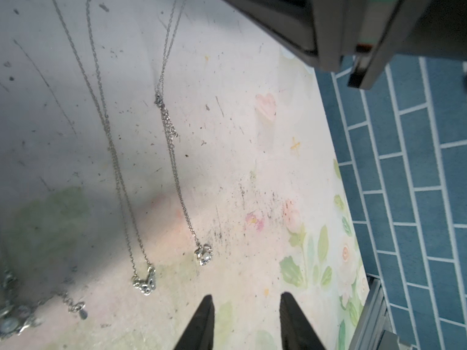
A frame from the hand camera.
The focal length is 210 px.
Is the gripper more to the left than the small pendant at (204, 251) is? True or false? False.
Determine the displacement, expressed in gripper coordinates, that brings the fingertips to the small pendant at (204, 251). Left 1.4 in; down 1.5 in; forward 2.5 in.
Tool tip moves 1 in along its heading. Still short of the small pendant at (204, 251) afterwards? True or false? True.
